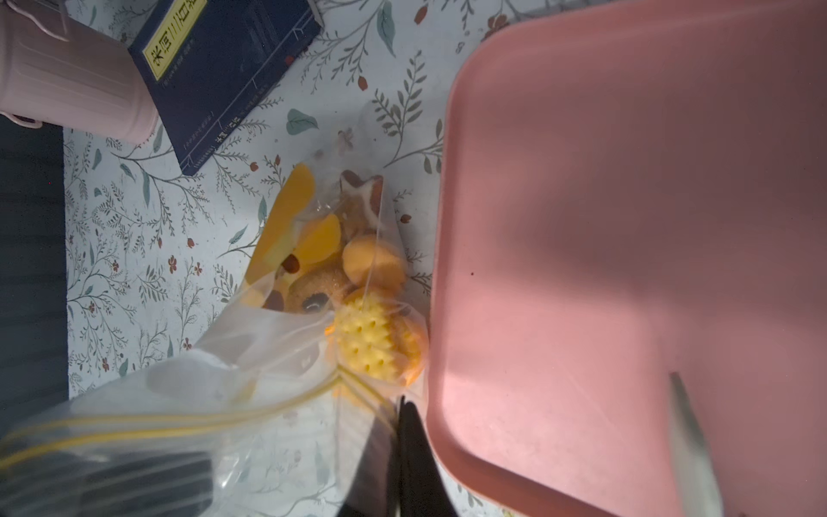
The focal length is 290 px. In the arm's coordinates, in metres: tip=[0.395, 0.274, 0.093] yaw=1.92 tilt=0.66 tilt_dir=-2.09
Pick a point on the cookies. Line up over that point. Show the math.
Cookies: at (367, 345)
Spot straight below the gripper: (463, 355)
Offset right in the picture ~ -0.042 m
Offset up in the picture ~ 0.008 m
Picture right, in the arm's axes = (cos(yaw), sin(yaw)) = (cos(1.92), sin(1.92)) = (-0.342, 0.940)
Picture up, in the arm's axes = (-sin(yaw), cos(yaw)) = (-0.940, -0.342)
Move = offset right * picture right + offset up * picture up = -0.042 * (-0.342, 0.940) + 0.008 * (-0.940, -0.342) = (0.007, -0.042) m
New position = tip + move = (0.395, 0.274) + (0.007, -0.042) = (0.402, 0.232) m
Distance to move = sqrt(0.007**2 + (-0.042)**2) = 0.043 m
Already lined up (within 0.02 m)? 0.043 >= 0.02, so no
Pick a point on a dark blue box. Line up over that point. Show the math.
Dark blue box: at (224, 76)
Spot straight below the gripper: (463, 355)
Offset right in the picture ~ -0.188 m
Offset up in the picture ~ 0.185 m
Picture right, in the arm's axes = (cos(yaw), sin(yaw)) = (cos(1.92), sin(1.92)) = (-0.342, 0.940)
Picture up, in the arm's axes = (-sin(yaw), cos(yaw)) = (-0.940, -0.342)
Move = offset right * picture right + offset up * picture up = -0.188 * (-0.342, 0.940) + 0.185 * (-0.940, -0.342) = (-0.110, -0.240) m
New position = tip + move = (0.395, 0.274) + (-0.110, -0.240) = (0.285, 0.034) m
Distance to move = sqrt((-0.110)**2 + (-0.240)**2) = 0.264 m
Already lined up (within 0.02 m)? 0.264 >= 0.02, so no
